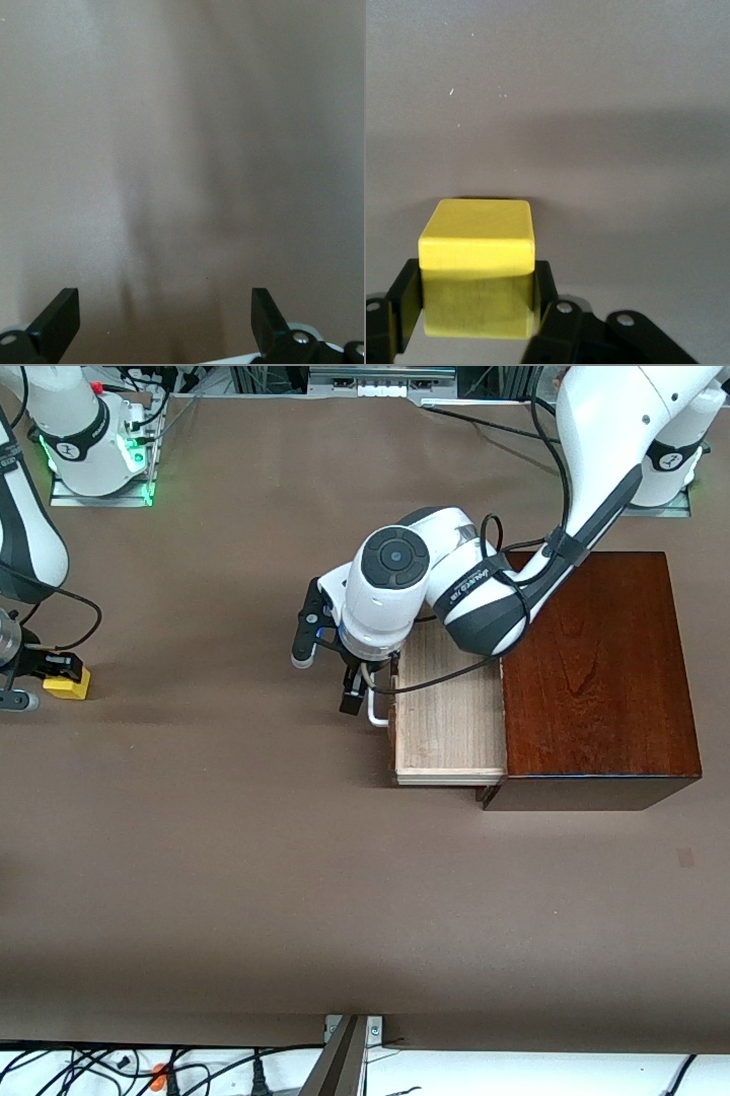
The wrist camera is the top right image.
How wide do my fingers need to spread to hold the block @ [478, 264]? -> 4.9 cm wide.
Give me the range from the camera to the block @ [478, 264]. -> I'd estimate 14.1 cm.
